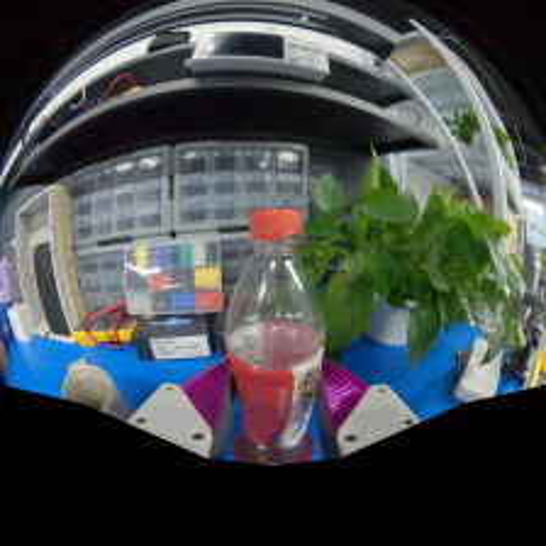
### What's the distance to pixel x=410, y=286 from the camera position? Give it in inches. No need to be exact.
Around 10 inches.

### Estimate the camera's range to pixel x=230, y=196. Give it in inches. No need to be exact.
Around 15 inches.

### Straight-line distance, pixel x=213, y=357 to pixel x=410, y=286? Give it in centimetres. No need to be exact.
Around 34 centimetres.

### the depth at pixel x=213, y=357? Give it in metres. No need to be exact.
Around 0.33 metres.

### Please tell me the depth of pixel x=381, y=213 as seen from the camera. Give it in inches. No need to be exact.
Around 9 inches.

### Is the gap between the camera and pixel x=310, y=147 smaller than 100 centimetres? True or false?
True.

